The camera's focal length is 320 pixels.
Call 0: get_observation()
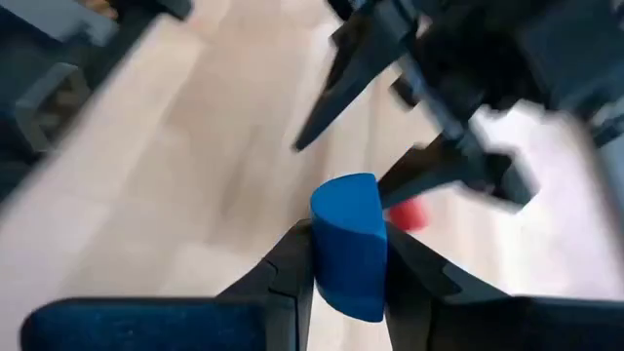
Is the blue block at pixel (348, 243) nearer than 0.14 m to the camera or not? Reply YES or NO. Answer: YES.
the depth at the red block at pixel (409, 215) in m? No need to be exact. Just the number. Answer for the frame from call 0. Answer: 0.30
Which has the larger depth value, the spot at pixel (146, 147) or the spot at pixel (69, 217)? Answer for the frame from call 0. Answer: spot at pixel (146, 147)
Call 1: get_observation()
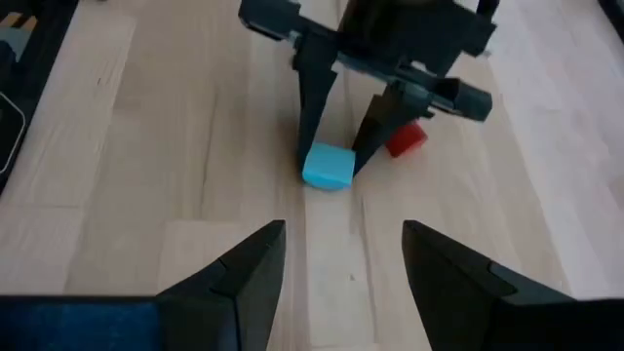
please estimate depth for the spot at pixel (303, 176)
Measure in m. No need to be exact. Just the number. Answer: 0.24
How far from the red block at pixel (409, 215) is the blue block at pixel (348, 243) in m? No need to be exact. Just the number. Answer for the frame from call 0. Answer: 0.23
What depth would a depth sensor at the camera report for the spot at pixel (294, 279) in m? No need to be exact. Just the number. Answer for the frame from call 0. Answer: 0.07
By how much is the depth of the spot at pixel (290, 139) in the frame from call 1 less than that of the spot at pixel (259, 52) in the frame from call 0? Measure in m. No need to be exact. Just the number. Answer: 0.06
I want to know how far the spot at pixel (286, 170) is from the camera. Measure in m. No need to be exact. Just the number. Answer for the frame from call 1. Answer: 0.24
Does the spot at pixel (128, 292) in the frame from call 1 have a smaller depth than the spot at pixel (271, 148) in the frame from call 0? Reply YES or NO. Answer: YES.
